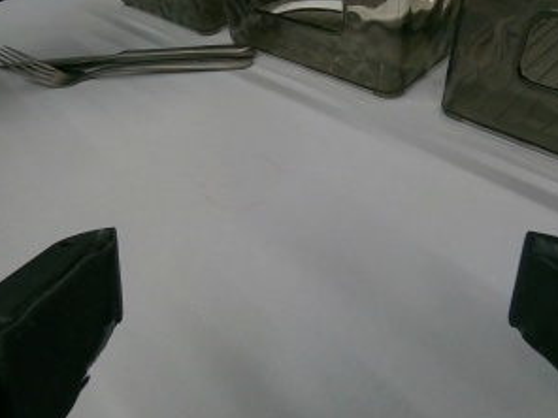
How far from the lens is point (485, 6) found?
0.175m

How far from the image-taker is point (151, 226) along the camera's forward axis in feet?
0.638

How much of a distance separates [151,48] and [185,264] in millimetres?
225

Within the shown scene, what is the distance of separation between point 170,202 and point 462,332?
0.141 metres

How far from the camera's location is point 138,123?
25.7 cm

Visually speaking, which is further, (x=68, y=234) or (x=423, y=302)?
(x=68, y=234)

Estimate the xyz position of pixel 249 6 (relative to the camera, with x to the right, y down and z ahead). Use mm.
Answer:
(-20, -136, 274)

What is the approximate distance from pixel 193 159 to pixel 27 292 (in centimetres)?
16.6

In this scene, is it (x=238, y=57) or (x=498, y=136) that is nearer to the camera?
(x=498, y=136)

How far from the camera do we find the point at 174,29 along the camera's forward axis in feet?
1.138

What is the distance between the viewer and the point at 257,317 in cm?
15.5

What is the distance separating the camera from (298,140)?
0.732 ft

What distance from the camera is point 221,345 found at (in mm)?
149

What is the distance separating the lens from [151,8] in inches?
14.48

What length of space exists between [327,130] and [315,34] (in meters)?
0.065

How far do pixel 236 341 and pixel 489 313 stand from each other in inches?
3.54

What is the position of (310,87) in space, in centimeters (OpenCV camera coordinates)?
(1.9, -7.5, 25.5)

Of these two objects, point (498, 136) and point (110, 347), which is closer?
point (110, 347)

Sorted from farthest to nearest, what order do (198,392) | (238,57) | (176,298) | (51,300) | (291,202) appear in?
(238,57) → (291,202) → (176,298) → (198,392) → (51,300)

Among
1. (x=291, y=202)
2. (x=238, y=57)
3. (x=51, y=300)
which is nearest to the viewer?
(x=51, y=300)

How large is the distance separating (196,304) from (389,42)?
16.6cm

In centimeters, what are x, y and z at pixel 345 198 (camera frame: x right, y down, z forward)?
(3.1, -0.5, 19.0)

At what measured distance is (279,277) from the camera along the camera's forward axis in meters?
0.166
